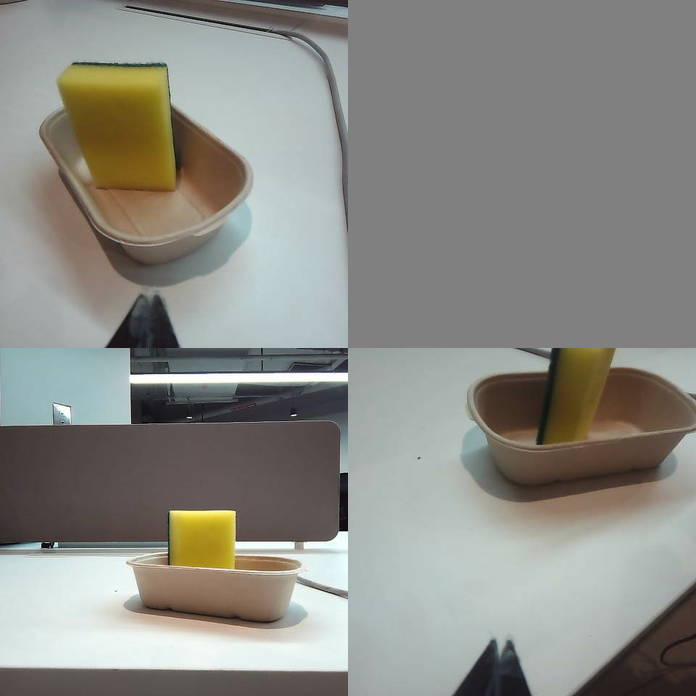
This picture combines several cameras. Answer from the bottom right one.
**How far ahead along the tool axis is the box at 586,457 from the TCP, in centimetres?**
In the gripper's forward direction, the gap from the tips to the box at 586,457 measures 17 centimetres.

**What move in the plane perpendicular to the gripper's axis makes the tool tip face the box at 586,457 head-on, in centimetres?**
In the wrist camera view, aligning the jaws with the box at 586,457 takes a move of 5 centimetres right and 0 centimetres up.

